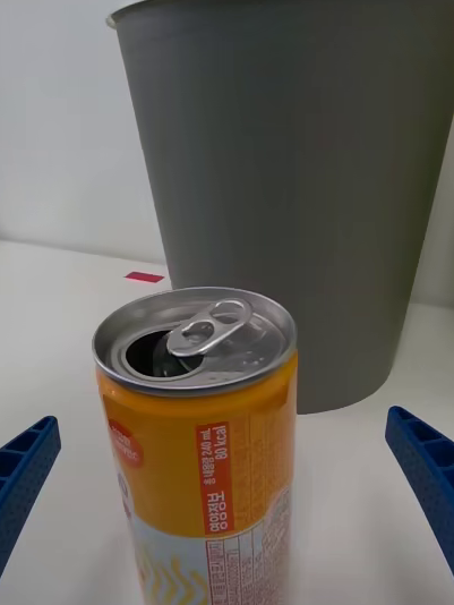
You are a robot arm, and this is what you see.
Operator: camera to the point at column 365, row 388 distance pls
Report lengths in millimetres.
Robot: 289 mm
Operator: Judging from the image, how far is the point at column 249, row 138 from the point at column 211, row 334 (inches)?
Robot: 4.6 in
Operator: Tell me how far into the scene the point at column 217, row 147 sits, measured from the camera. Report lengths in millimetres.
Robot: 205 mm
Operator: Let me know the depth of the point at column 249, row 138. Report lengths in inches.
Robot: 7.8 in
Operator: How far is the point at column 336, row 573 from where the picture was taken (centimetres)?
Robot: 19.0 cm
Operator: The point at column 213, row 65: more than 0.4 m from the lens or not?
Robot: no
